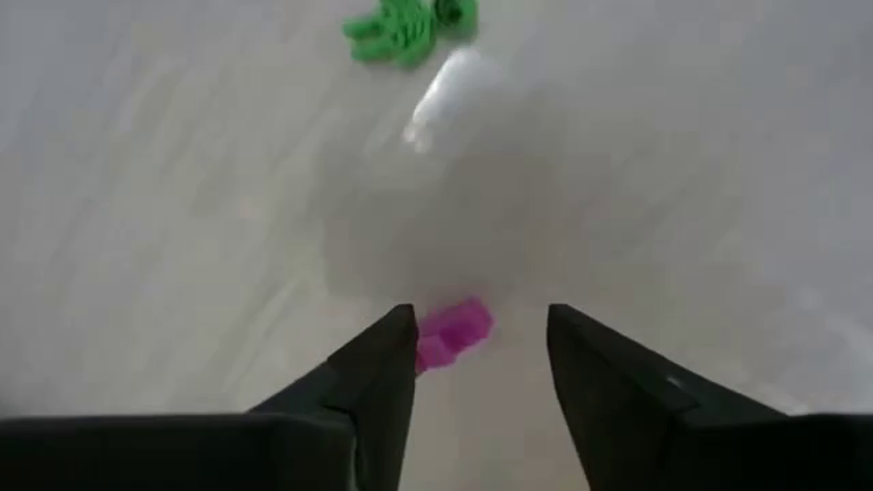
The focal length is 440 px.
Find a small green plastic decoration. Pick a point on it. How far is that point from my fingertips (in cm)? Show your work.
Where the fingertips would meet: pixel (481, 326), depth ≈ 11.0 cm
Small green plastic decoration: pixel (392, 34), depth ≈ 11.4 cm
Forward = object depth − fingertip depth = 11.4 − 11.0 = 0.4 cm
Right of the fingertips ≈ -2.3 cm
Down from the fingertips ≈ -7.5 cm
Total distance = √(forward² + right² + down²) = √(0.4² + (-2.3)² + (-7.5)²) = 7.9 cm
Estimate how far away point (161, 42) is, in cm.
12.3
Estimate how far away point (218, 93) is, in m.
0.126
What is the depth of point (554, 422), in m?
0.139
